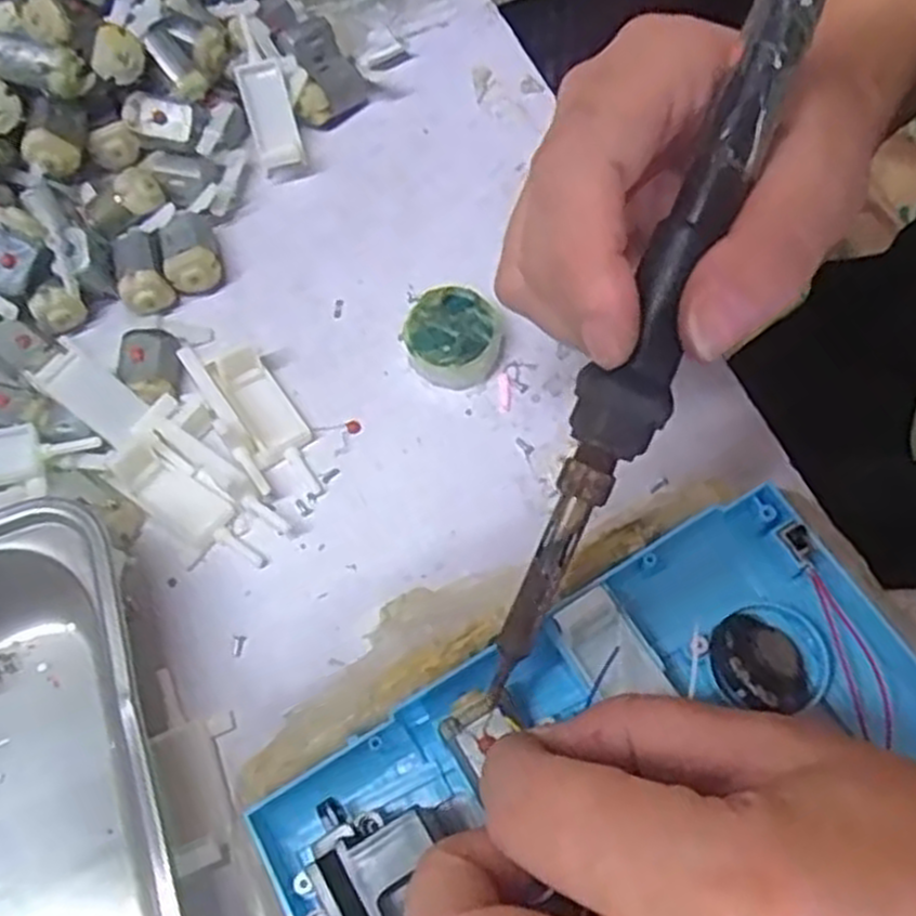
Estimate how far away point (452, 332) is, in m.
0.293
